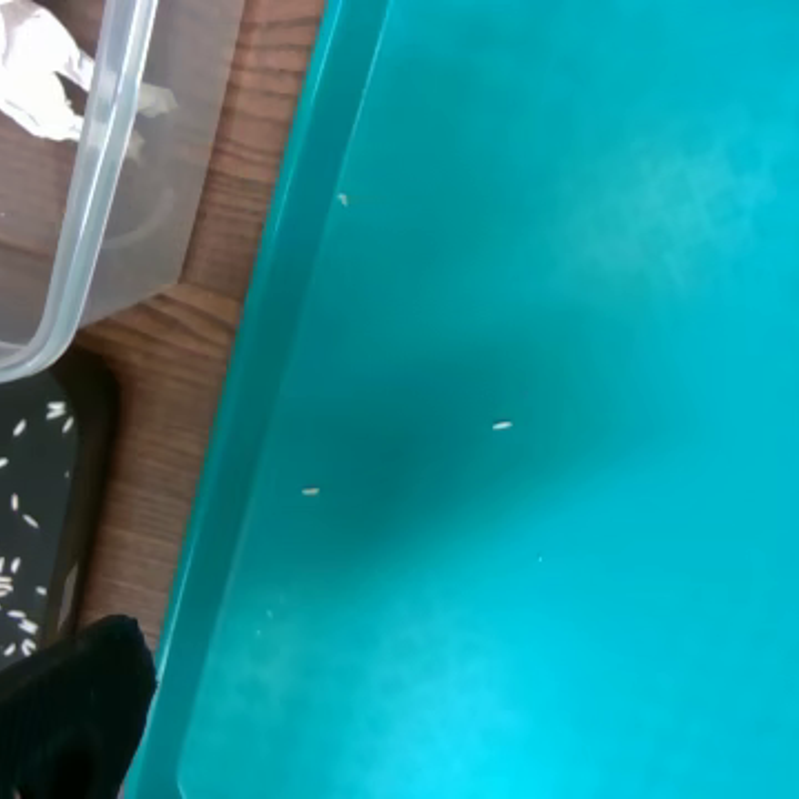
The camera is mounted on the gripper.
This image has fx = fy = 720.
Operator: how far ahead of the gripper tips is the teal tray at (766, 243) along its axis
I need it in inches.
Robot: 7.1
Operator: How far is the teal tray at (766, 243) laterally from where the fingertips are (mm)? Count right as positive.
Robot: +96
